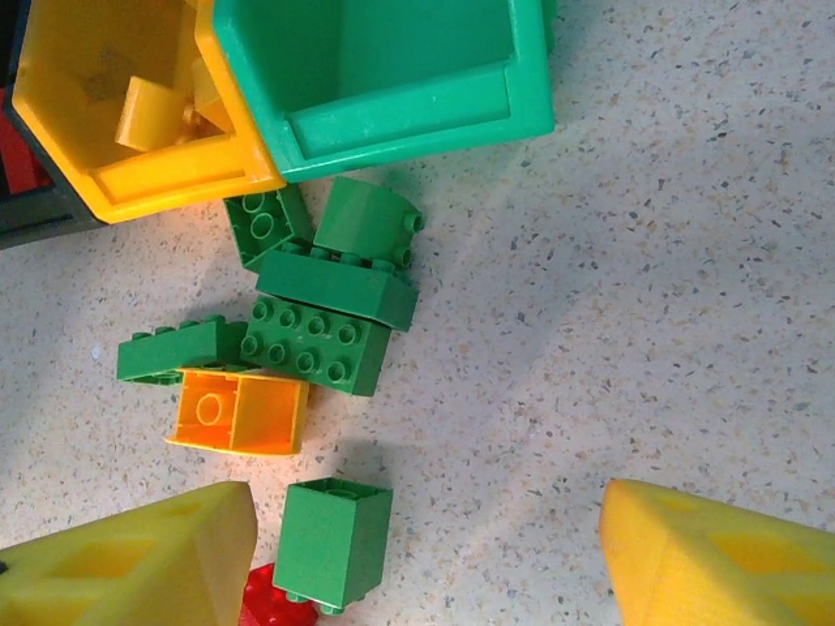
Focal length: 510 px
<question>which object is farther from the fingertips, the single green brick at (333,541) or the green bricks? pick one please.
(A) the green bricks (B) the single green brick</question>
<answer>(A)</answer>
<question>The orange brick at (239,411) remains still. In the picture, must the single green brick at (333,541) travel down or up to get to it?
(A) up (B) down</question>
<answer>(A)</answer>
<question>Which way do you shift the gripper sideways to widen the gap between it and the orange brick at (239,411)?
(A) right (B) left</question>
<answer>(A)</answer>
